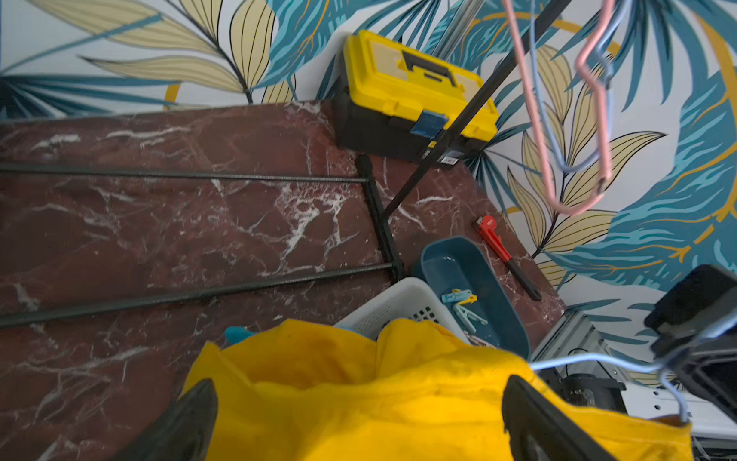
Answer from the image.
Prompt: Has point column 601, row 291 got more than 100 centimetres of space between it and the camera? (Y/N)
Response: N

Prompt: Give the 3D distance separating point column 241, row 87 and the blue tray near column 448, row 262.
Response: Around 55.4 centimetres

Prompt: Is point column 185, row 235 at a shallower depth than point column 154, row 350? (Y/N)
Response: N

Prompt: How far would I have to move to get from point column 467, row 288 to point column 41, row 379 in a straight line?
Response: Around 64.4 centimetres

Prompt: Tell me how far into the scene the blue tray near column 448, row 262 sits, measured from the camera.
Response: Around 62.6 centimetres

Prompt: which one closer to camera, point column 701, row 47 or point column 41, row 379?
Response: Point column 41, row 379

Prompt: Need depth of point column 241, row 87 from the camera.
Response: Around 58.5 centimetres

